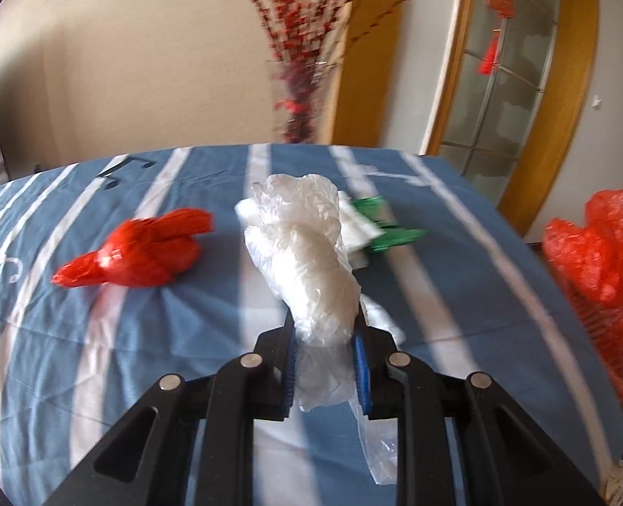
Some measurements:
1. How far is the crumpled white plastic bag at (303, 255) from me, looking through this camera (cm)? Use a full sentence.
The range from the camera to the crumpled white plastic bag at (303, 255) is 10.6 centimeters.
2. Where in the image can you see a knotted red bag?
(138, 253)
